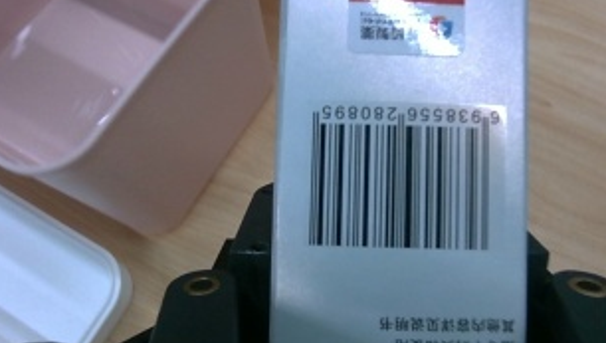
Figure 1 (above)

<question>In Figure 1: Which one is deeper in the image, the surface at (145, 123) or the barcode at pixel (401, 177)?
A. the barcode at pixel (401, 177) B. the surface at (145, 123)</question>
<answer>B. the surface at (145, 123)</answer>
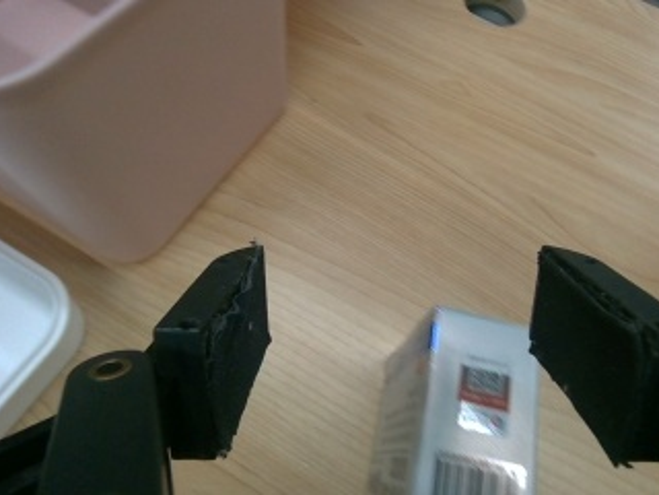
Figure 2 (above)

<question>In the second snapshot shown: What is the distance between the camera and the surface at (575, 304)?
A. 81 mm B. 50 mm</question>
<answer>A. 81 mm</answer>
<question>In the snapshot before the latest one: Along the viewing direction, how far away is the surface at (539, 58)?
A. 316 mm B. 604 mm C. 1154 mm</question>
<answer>A. 316 mm</answer>
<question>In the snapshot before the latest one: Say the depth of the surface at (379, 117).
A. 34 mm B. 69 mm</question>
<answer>B. 69 mm</answer>
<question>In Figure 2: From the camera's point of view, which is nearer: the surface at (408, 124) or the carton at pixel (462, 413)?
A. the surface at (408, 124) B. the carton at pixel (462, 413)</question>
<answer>B. the carton at pixel (462, 413)</answer>
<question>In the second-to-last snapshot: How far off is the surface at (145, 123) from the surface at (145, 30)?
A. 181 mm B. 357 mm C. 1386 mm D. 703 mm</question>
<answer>A. 181 mm</answer>
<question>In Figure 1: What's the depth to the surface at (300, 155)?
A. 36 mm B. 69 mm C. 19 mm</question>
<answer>B. 69 mm</answer>
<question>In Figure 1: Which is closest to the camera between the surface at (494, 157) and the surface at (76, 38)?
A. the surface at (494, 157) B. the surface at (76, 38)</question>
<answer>A. the surface at (494, 157)</answer>
